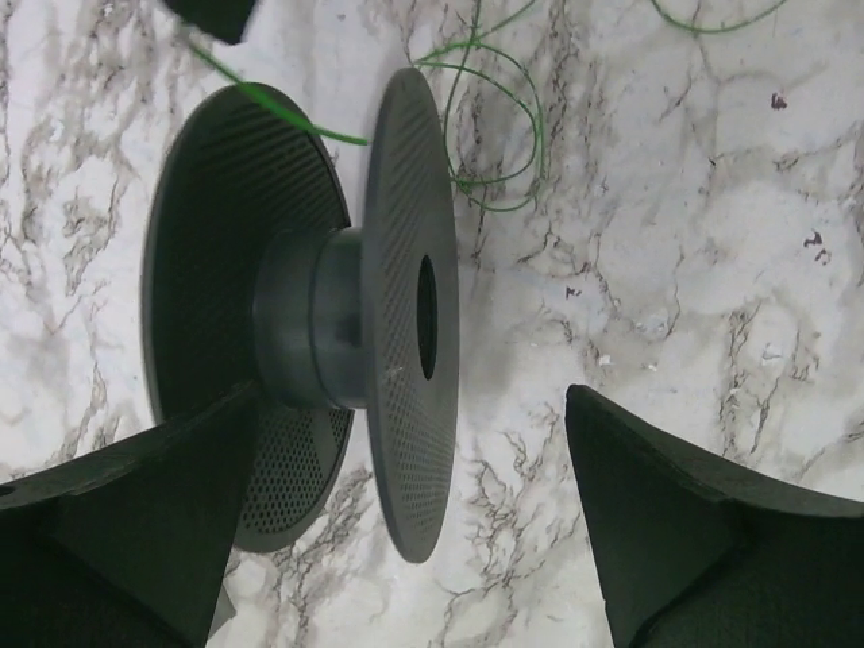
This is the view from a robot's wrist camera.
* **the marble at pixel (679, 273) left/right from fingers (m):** 0.150 right
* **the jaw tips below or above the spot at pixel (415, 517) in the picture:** above
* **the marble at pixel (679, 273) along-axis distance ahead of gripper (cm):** 14.4
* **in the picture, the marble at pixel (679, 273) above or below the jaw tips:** above
